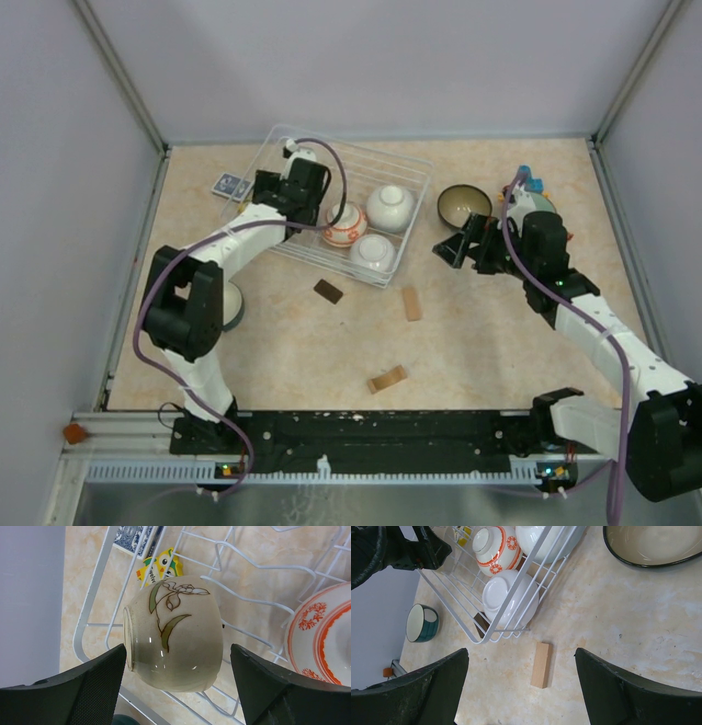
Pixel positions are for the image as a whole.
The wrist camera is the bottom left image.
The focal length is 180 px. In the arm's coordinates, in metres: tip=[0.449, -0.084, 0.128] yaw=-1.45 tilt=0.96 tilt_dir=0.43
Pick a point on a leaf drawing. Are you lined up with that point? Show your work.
Leaf drawing: at (165, 635)
Spot straight below the gripper: (178, 648)
Error right in the picture ≈ 0.001 m
Error up in the picture ≈ 0.011 m
Picture right, in the arm's axes = (cos(yaw), sin(yaw)) = (cos(-1.45), sin(-1.45)) = (0.121, -0.993)
Picture up, in the arm's axes = (-sin(yaw), cos(yaw)) = (0.993, 0.121)
Move = error right · picture right + error up · picture up = 0.001 · (0.121, -0.993) + 0.011 · (0.993, 0.121) = (0.011, 0.000) m
Target = tip + move = (0.449, -0.084) + (0.011, 0.000) = (0.460, -0.084) m
Distance to move = √(0.011² + 0.000²) = 0.011 m
Lined up (within 0.02 m)? 0.011 < 0.02, so yes
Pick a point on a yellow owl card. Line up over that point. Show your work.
Yellow owl card: at (162, 565)
Spot straight below the gripper: (178, 648)
Error right in the picture ≈ -0.064 m
Error up in the picture ≈ 0.107 m
Picture right, in the arm's axes = (cos(yaw), sin(yaw)) = (cos(-1.45), sin(-1.45)) = (0.121, -0.993)
Picture up, in the arm's axes = (-sin(yaw), cos(yaw)) = (0.993, 0.121)
Move = error right · picture right + error up · picture up = -0.064 · (0.121, -0.993) + 0.107 · (0.993, 0.121) = (0.099, 0.076) m
Target = tip + move = (0.449, -0.084) + (0.099, 0.076) = (0.548, -0.008) m
Distance to move = √(0.099² + 0.076²) = 0.125 m
Already lined up (within 0.02 m)? 0.125 ≥ 0.02, so no
